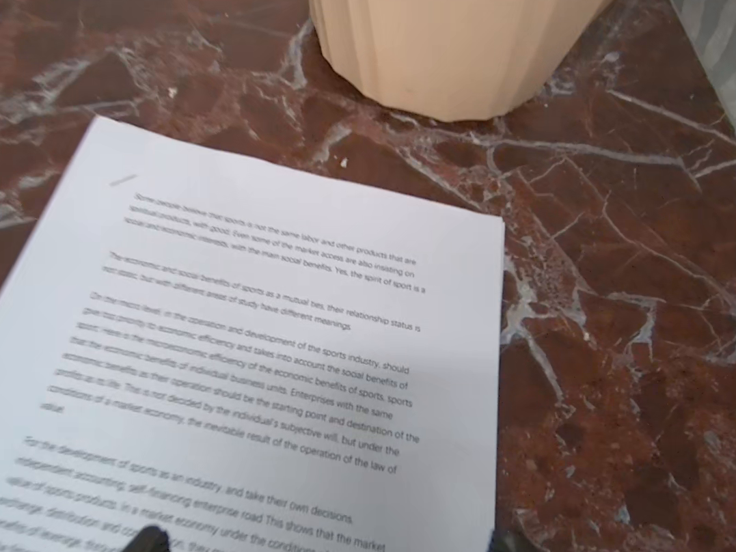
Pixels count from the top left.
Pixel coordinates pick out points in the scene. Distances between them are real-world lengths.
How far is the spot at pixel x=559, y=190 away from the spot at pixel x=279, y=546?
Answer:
8.5 inches
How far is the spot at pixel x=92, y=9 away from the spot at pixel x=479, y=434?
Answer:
12.1 inches
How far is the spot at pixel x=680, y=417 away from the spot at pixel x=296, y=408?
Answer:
6.7 inches
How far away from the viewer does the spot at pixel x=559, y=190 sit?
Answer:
10.4 inches
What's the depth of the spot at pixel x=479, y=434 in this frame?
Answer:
7.6 inches
